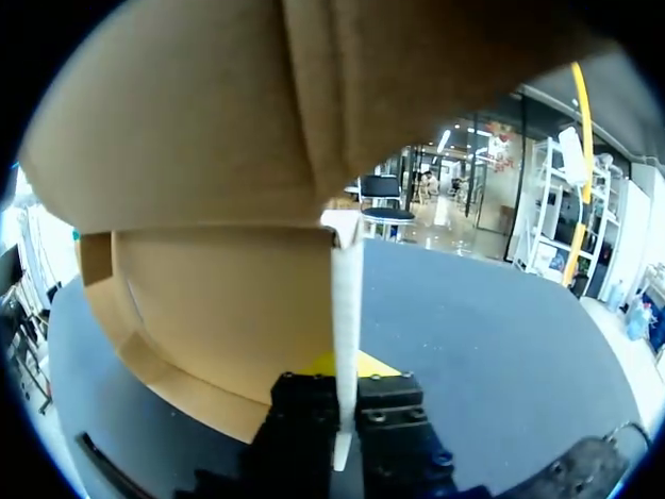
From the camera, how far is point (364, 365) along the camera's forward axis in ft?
0.276

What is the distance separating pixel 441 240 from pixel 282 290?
11.063ft

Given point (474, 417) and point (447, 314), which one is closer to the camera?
point (474, 417)

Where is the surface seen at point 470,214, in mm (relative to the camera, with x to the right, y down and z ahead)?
(2230, -612, 3097)

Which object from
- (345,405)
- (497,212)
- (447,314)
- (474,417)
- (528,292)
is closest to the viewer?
(345,405)

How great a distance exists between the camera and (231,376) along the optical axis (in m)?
0.126

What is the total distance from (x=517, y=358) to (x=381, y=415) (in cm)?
23.5

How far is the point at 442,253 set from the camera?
1.548 ft

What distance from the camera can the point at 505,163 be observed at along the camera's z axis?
224.8cm

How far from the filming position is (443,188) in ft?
11.541

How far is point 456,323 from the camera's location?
9.36 inches

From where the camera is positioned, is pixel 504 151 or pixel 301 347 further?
pixel 504 151

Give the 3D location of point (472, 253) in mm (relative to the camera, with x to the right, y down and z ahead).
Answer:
(1992, 30, 2725)

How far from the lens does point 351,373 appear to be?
6.4 centimetres

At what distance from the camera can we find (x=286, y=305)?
0.097 meters

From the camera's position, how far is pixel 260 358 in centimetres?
11.2

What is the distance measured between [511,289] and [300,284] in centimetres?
41.7

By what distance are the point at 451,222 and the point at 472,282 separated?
3.596m

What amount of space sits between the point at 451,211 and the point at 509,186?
119.0cm

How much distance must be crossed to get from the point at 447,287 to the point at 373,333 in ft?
0.573

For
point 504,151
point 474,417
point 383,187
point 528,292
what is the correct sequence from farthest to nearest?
1. point 504,151
2. point 383,187
3. point 528,292
4. point 474,417

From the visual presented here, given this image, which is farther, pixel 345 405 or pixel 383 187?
pixel 383 187

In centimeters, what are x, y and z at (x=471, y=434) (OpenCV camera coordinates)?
(10.7, 14.2, 10.1)
